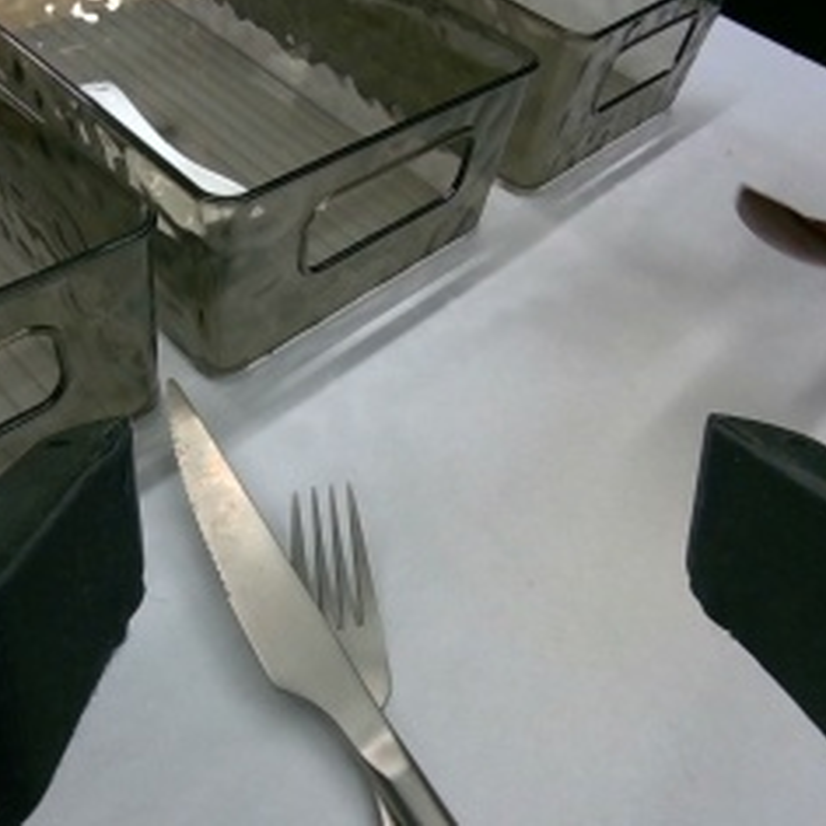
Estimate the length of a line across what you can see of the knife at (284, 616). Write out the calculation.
True size ≈ 1.9 cm
Edges: (249, 639), (311, 600)
Apparent size = sqrt((311 - 249)^2 + (639 - 600)^2) = 73 px
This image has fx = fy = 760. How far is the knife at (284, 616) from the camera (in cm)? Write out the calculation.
Distance from the camera = focal length * true size / apparent size = 760 * 1.9 / 73 = 19.8 cm
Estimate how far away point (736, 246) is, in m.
0.36
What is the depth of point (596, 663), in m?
0.22
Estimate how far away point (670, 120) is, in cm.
42.1
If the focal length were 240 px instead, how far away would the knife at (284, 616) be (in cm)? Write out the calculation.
Distance from the camera = focal length * true size / apparent size = 240 * 1.9 / 73 = 6.2 cm
